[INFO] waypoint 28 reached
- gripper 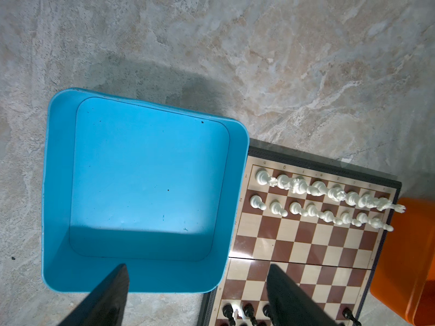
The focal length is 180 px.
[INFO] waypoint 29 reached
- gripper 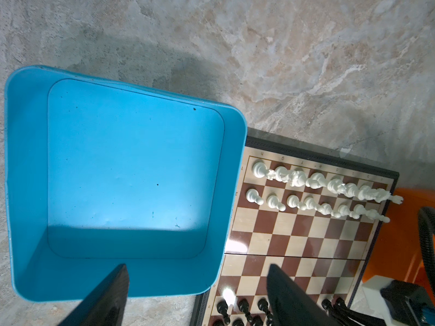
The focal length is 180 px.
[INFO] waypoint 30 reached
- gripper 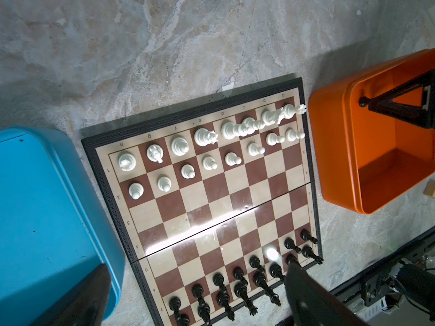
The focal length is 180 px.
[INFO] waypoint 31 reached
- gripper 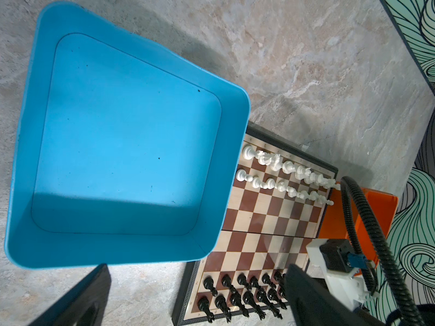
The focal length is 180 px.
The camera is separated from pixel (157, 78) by 20.0 centimeters.
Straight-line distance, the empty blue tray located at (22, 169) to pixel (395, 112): 74.2 centimeters.
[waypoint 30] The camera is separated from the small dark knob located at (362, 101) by 33.0 centimeters.
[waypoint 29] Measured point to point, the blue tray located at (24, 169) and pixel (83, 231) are 8.9 centimeters apart.
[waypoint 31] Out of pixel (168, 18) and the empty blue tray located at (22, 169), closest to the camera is the empty blue tray located at (22, 169).
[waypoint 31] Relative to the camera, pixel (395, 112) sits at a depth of 53.7 centimeters.
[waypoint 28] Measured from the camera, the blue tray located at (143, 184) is 22.1 centimeters away.
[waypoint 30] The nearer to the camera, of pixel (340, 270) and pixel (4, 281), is pixel (4, 281).
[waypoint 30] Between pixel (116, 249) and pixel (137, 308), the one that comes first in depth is pixel (116, 249).
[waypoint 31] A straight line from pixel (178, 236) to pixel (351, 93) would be 43.4 centimeters long.
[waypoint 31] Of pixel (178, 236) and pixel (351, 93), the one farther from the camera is pixel (351, 93).
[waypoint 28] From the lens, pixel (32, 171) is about 18.5 centimeters away.
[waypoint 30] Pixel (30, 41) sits 16.1 centimeters from the camera.
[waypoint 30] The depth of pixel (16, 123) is 16.3 centimeters.
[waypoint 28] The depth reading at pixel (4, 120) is 17.2 centimeters.
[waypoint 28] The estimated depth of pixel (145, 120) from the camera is 21.2 centimeters.
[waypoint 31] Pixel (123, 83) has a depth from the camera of 18.3 centimeters.
